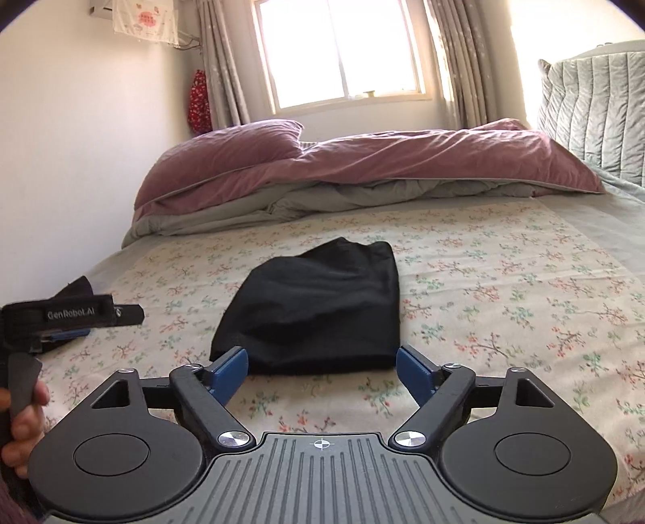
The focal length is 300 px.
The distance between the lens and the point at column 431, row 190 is 80.1 cm.
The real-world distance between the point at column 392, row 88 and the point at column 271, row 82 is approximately 106.9 cm.
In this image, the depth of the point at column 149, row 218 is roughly 98.9 cm.
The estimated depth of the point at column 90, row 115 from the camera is 114.6 cm.
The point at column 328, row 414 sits 25.7 cm from the camera.
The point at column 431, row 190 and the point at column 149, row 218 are 98.9 cm apart.
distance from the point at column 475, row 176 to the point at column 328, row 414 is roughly 76.9 cm
